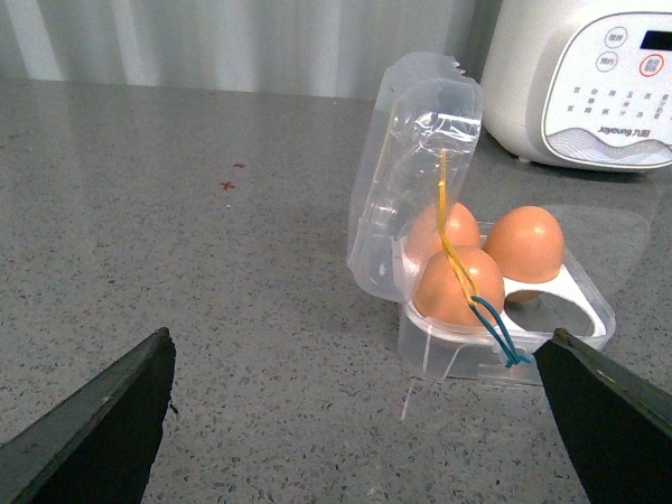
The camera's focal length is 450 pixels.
> What is the current distance between the fingertips and the box located at <451, 351> (inches)? Leave out the unit.
4.8
